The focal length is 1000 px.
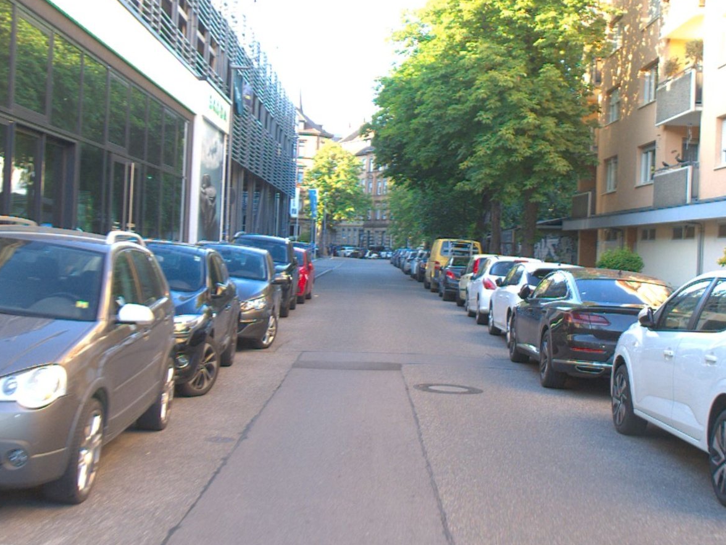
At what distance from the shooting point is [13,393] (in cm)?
533

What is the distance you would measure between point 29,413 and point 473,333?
15.2 m

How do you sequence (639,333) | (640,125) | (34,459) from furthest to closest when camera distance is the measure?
(640,125), (639,333), (34,459)

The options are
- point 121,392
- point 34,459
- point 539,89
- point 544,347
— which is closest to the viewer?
point 34,459

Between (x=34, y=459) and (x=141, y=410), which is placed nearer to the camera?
(x=34, y=459)

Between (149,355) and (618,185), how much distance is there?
35.1 meters

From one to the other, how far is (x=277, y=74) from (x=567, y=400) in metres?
42.1

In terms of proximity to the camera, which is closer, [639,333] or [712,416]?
[712,416]

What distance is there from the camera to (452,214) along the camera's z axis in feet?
207

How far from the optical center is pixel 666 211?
31089 mm

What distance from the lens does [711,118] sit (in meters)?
29.4

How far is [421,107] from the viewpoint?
3440cm

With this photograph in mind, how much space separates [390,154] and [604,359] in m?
40.9

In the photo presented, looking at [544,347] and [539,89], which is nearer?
[544,347]

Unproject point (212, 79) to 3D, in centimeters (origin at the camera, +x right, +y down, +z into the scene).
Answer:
(-506, -616, 3304)

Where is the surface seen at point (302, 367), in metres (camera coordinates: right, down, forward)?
(-0.80, 1.19, 13.11)

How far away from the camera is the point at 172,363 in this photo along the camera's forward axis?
8.23 m

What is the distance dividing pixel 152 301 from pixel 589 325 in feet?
17.8

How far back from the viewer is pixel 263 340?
15361 mm

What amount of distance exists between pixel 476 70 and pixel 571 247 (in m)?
17.3

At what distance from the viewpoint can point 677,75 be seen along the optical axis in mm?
33435

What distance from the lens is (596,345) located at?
11.2 meters

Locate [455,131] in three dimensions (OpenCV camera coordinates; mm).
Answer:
(3315, -4827, 35831)
